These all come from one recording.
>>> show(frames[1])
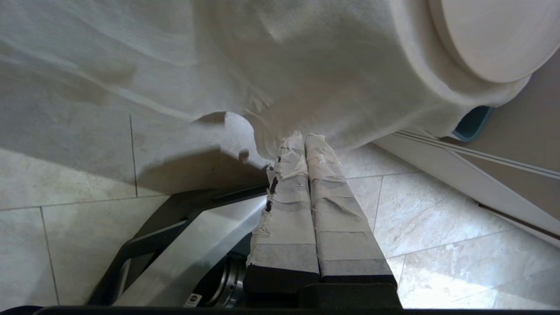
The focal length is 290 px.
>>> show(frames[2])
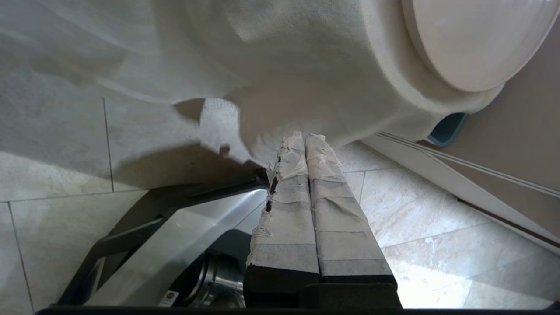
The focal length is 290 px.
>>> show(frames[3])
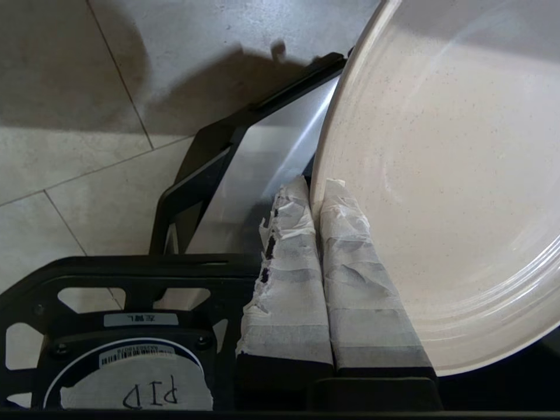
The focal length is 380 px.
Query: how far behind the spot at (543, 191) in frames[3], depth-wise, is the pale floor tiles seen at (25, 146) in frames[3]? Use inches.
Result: about 16in
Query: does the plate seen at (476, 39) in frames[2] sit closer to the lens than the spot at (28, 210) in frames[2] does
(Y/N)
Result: Y
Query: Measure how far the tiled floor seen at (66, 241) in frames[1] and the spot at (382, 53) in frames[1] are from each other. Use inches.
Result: about 30in
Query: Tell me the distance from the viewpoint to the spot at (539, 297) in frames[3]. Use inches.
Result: about 7in
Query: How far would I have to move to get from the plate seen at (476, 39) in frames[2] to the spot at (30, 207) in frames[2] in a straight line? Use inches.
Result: about 32in
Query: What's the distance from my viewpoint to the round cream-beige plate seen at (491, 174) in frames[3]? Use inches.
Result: about 7in
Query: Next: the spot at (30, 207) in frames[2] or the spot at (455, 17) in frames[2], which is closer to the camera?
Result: the spot at (455, 17) in frames[2]
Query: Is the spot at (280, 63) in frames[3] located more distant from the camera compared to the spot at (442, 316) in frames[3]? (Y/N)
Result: Y
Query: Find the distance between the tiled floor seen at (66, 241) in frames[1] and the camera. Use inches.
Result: about 25in
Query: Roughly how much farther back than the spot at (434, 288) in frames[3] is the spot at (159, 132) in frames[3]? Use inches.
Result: about 18in
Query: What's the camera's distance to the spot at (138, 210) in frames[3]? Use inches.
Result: about 27in
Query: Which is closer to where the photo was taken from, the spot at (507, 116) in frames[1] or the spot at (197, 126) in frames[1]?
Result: the spot at (507, 116) in frames[1]
